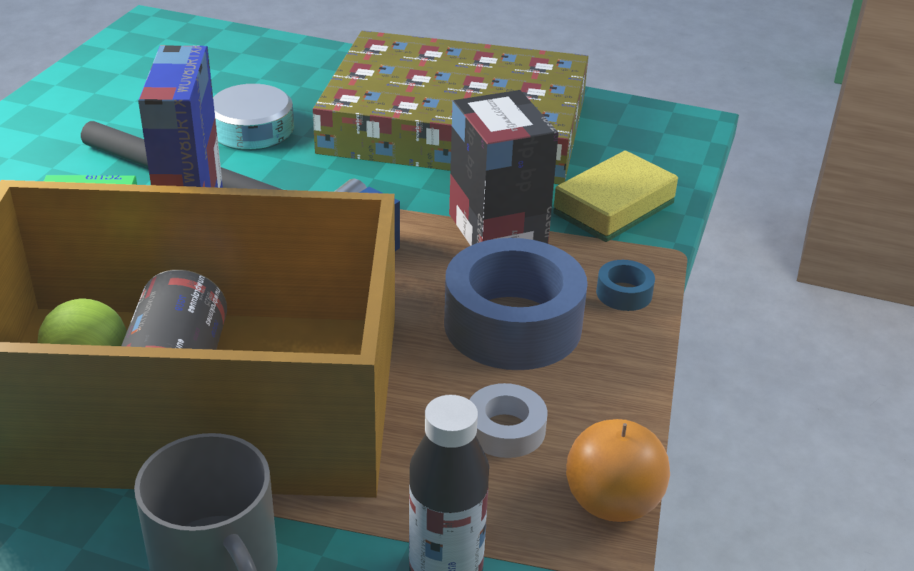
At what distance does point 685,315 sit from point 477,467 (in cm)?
150.1

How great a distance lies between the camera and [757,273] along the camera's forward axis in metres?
2.231

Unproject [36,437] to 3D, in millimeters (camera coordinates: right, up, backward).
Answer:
(-278, -101, -773)

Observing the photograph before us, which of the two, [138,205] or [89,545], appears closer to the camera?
[89,545]

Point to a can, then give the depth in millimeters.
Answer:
(253, 116), 1156 millimeters

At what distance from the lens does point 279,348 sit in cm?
92.0

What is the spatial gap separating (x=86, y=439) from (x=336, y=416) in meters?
0.170

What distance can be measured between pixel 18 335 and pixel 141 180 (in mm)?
255

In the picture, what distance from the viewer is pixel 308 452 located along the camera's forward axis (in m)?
0.776

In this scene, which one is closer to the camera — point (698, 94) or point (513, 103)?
point (513, 103)

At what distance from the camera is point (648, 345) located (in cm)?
94.2

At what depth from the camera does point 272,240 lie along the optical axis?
2.973 ft

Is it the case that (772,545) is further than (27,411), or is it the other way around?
(772,545)

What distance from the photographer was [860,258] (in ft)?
7.009

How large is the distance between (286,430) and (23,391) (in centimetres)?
16.9

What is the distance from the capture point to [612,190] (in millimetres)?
1072

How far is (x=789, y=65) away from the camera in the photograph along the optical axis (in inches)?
116.54

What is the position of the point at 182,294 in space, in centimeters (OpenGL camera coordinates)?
(-20.4, -0.7, -86.6)
